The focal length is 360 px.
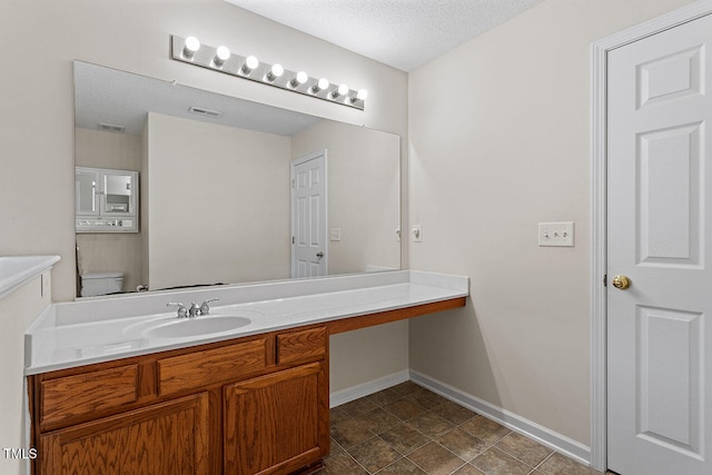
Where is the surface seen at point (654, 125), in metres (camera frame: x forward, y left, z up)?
(1.55, -1.27, 0.48)

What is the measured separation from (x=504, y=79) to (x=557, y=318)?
1.37 meters

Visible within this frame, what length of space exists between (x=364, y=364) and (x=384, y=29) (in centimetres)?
218

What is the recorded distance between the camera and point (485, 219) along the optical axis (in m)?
2.22

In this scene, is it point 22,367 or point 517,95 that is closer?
point 22,367

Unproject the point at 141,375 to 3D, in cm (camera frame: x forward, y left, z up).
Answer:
(126, 74, -48)

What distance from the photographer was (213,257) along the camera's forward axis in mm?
1944

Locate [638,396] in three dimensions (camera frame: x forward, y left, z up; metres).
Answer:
(1.62, -1.26, -0.71)

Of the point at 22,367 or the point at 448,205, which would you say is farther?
the point at 448,205

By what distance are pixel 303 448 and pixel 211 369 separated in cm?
60

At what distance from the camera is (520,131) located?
6.67 ft

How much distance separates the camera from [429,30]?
7.16 ft

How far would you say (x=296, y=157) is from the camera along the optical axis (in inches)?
87.4

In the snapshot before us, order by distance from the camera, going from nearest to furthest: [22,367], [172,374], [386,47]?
1. [22,367]
2. [172,374]
3. [386,47]

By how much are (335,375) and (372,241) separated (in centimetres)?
94

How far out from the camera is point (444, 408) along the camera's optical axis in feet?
7.73

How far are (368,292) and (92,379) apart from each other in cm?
156

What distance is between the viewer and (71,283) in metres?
1.57

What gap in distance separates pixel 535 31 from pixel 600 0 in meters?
0.31

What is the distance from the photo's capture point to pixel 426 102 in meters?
2.59

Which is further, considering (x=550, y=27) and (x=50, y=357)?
(x=550, y=27)

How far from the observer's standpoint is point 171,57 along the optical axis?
1.78 m

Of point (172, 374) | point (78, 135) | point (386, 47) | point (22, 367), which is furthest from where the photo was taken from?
point (386, 47)
